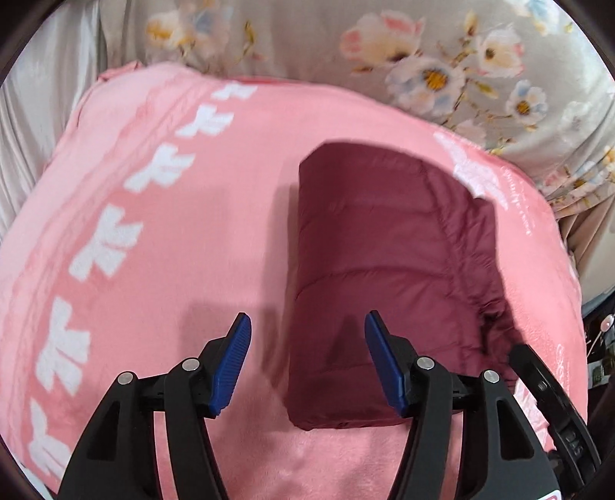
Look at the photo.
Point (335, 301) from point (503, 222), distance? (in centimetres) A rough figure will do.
52cm.
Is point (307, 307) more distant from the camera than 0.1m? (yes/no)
Yes.
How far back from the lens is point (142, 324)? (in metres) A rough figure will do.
0.19m.
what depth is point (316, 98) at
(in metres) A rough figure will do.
0.47m.
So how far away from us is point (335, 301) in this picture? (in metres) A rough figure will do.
0.15m.
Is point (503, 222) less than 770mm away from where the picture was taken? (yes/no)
Yes.
